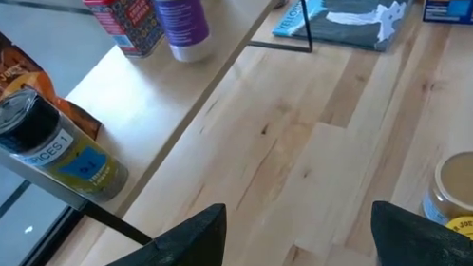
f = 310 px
Robot: what's my move to the dark-lidded jar @ (28, 126) in my own frame, on all axes (mm)? A rough figure will do. Format: JSON Count right and down and forward as positive.
Answer: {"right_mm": -172, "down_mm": -8, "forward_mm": 105}
